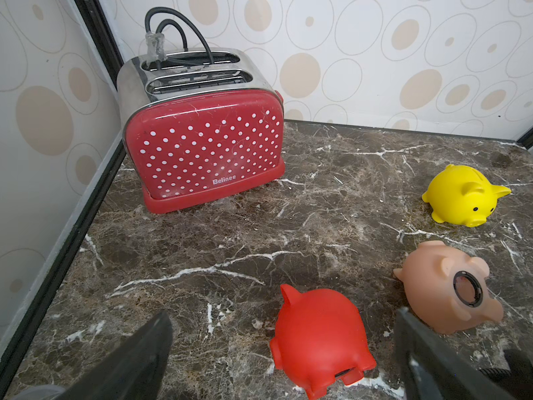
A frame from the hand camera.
Suppose a straight sweep across the picture passes the red polka-dot toaster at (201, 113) and then the peach-pink plastic piggy bank. Does it end on the right or left side? right
Sweeping the peach-pink plastic piggy bank farther from the red polka-dot toaster: fingers go on which side of the peach-pink plastic piggy bank, right or left, in the camera view? left
